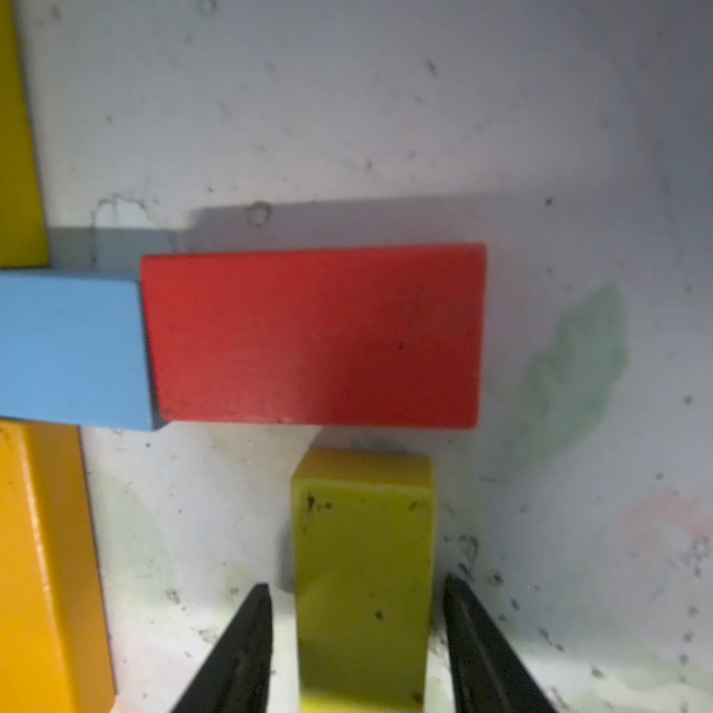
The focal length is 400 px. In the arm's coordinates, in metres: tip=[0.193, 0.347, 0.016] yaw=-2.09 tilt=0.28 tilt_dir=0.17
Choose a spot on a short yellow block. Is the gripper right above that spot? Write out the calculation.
Short yellow block: pixel (364, 526)
Going straight down, the gripper lands at: (349, 594)
Error right in the picture ≈ 0.004 m
Error up in the picture ≈ 0.024 m
Picture right, in the arm's axes = (cos(yaw), sin(yaw)) = (cos(-2.09), sin(-2.09)) = (-0.496, -0.868)
Picture up, in the arm's axes = (-sin(yaw), cos(yaw)) = (0.868, -0.496)
Move = error right · picture right + error up · picture up = 0.004 · (-0.496, -0.868) + 0.024 · (0.868, -0.496) = (0.019, -0.015) m
Goal = tip + move = (0.193, 0.347) + (0.019, -0.015) = (0.212, 0.332) m
Length of the move = √(0.019² + (-0.015)²) = 0.024 m
Lined up (within 0.02 m)? 0.024 ≥ 0.02, so no
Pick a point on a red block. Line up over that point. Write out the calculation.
Red block: pixel (317, 337)
Going straight down, the gripper lands at: (349, 594)
Error right in the picture ≈ -0.003 m
Error up in the picture ≈ 0.060 m
Picture right, in the arm's axes = (cos(yaw), sin(yaw)) = (cos(-2.09), sin(-2.09)) = (-0.496, -0.868)
Picture up, in the arm's axes = (-sin(yaw), cos(yaw)) = (0.868, -0.496)
Move = error right · picture right + error up · picture up = -0.003 · (-0.496, -0.868) + 0.060 · (0.868, -0.496) = (0.054, -0.027) m
Goal = tip + move = (0.193, 0.347) + (0.054, -0.027) = (0.247, 0.320) m
Length of the move = √(0.054² + (-0.027)²) = 0.060 m
Lined up before the move (within 0.02 m)? 0.060 ≥ 0.02, so no
